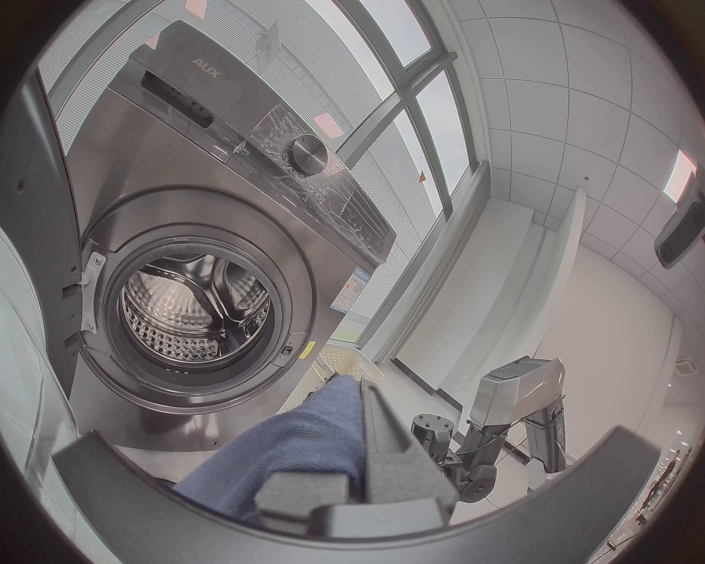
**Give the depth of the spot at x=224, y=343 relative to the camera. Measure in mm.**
527 millimeters

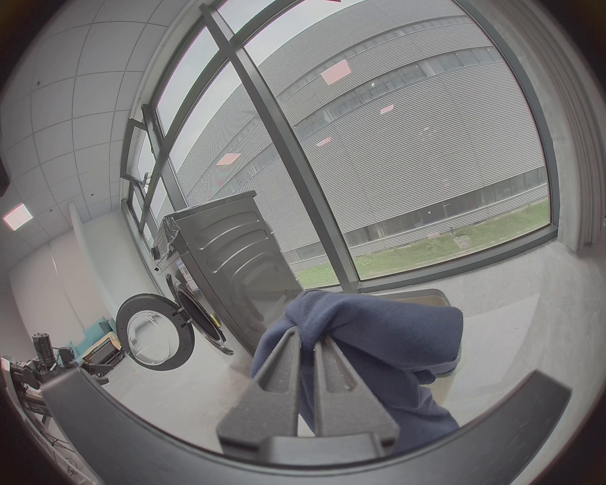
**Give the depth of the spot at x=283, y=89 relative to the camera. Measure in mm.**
782 millimeters

